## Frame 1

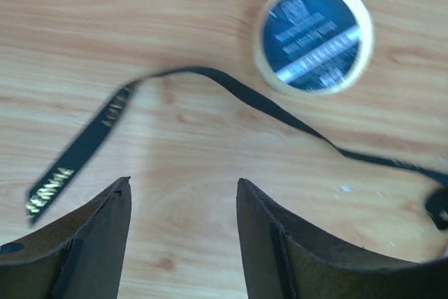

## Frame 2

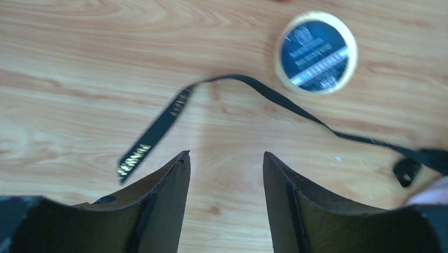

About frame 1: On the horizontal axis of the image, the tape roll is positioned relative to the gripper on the right.
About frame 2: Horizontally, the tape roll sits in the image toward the right.
